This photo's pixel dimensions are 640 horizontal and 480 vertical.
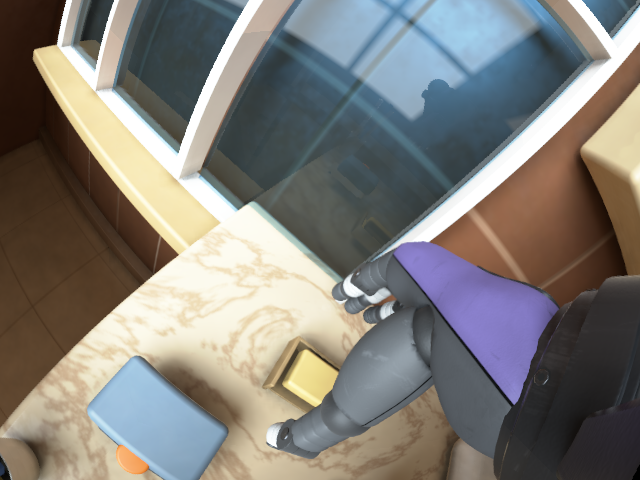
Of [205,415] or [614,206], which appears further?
[614,206]

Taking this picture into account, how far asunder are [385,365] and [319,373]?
1.152ft

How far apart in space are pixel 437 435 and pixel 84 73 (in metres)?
1.452

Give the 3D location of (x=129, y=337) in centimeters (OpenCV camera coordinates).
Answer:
(-25.8, 13.2, 28.5)

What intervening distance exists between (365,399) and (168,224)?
526 mm

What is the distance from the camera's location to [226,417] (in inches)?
11.80

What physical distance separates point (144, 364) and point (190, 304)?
5.93 inches

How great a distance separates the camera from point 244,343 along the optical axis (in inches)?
15.27

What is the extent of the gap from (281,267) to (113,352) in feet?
1.129

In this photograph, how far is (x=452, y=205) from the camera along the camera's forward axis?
0.384 metres

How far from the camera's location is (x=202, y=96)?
416 mm

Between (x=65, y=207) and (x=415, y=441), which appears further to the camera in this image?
(x=65, y=207)

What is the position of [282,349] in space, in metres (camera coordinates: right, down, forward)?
(-0.062, 0.182, 0.420)

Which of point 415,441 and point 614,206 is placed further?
point 415,441

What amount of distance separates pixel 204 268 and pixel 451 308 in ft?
1.396

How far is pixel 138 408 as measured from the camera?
0.192m

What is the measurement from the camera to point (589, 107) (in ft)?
0.887

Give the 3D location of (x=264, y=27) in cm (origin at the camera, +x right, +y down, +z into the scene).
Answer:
(-9.7, -37.0, 36.0)

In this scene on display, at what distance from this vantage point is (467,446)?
0.419 meters

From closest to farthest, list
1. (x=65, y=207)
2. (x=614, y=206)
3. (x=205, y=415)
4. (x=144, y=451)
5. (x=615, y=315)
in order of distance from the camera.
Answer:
(x=615, y=315) → (x=144, y=451) → (x=205, y=415) → (x=614, y=206) → (x=65, y=207)

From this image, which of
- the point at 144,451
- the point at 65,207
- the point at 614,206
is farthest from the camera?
the point at 65,207

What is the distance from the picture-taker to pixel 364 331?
21.75 inches

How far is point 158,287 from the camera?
0.353 metres
